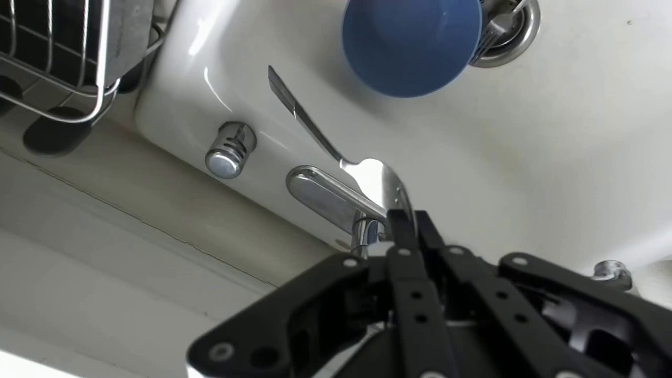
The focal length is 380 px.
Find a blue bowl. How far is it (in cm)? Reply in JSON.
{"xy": [409, 37], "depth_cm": 53.9}
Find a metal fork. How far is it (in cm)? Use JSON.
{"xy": [500, 24], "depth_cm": 52.0}
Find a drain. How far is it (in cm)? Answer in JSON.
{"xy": [510, 46], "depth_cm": 53.5}
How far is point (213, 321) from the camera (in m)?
0.443
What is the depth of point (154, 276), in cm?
43.1
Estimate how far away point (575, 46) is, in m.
0.518
